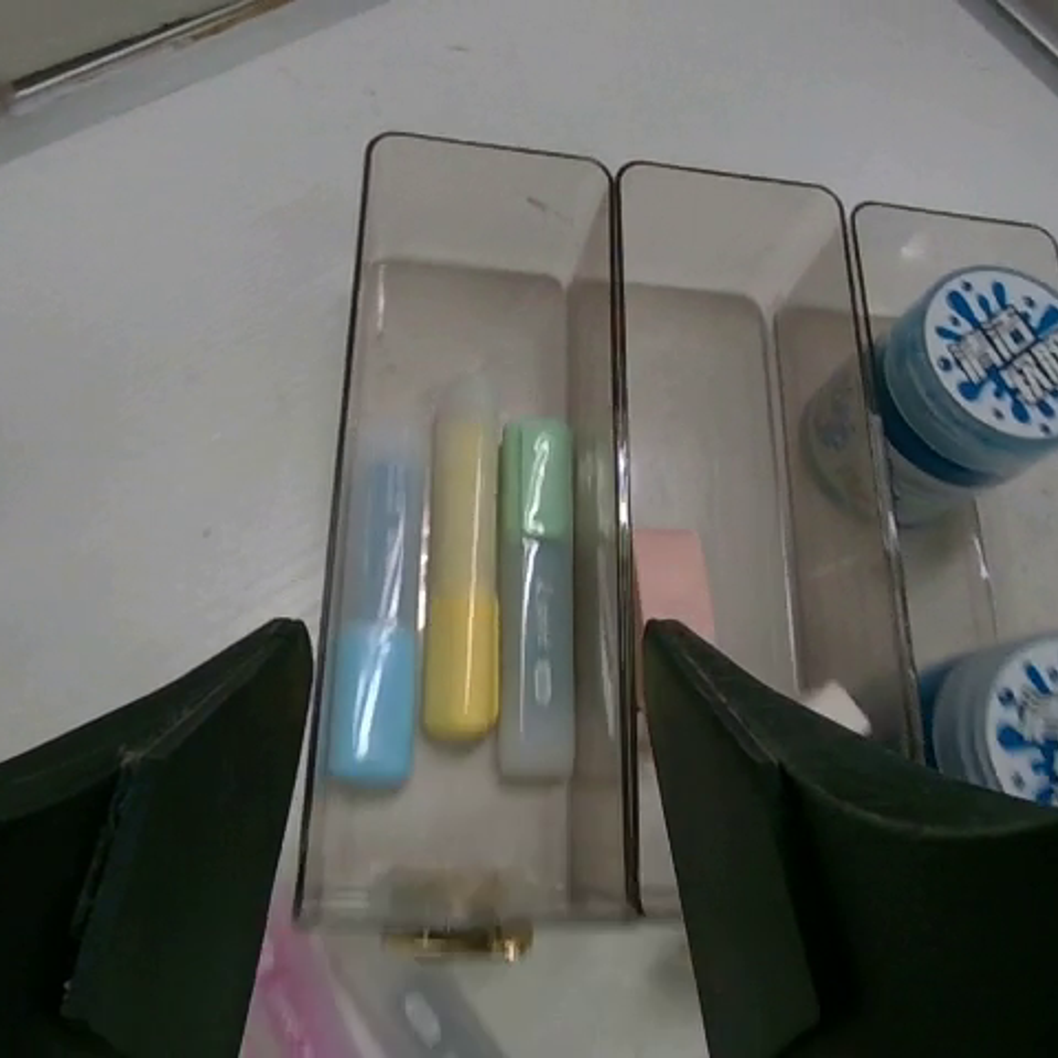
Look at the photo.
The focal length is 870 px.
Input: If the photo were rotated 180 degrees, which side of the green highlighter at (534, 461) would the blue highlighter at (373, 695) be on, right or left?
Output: Right
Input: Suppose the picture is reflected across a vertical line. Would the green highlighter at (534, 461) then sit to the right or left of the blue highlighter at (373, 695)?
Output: Left
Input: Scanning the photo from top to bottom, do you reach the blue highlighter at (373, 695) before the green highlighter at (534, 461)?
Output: No
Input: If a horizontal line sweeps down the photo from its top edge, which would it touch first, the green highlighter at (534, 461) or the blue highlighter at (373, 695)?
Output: The green highlighter
